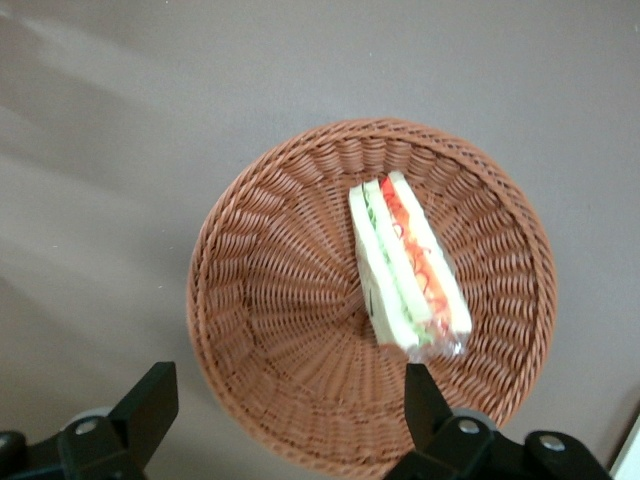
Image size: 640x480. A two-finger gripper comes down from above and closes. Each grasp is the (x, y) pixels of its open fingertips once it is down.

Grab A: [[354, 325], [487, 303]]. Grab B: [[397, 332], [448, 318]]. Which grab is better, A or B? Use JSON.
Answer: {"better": "A", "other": "too_narrow"}

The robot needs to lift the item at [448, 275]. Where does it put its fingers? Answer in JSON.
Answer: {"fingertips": [[359, 315], [475, 282]]}

